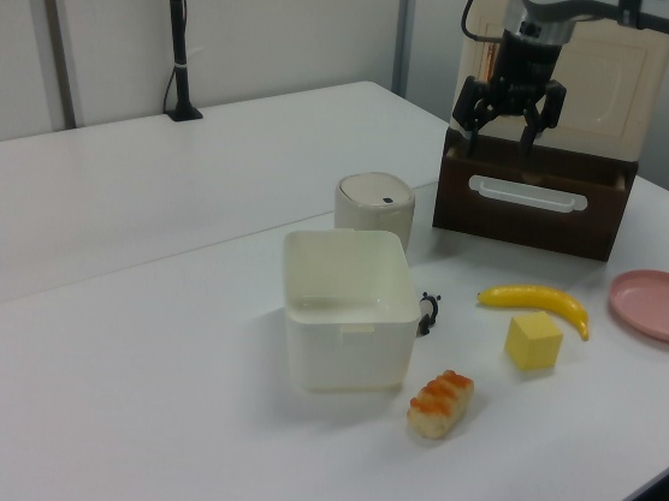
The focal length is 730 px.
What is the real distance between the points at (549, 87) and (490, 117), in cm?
9.5
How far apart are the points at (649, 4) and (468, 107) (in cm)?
30.2
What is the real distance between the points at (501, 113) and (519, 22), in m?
0.125
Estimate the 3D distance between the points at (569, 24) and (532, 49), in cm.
5.1
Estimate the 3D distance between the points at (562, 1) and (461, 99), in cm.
23.9
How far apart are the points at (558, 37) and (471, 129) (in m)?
0.158
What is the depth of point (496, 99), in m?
0.940
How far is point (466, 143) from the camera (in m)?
0.973
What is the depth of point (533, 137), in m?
1.002
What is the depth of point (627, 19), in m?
0.683
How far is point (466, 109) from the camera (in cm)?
93.2
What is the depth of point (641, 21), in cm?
67.3
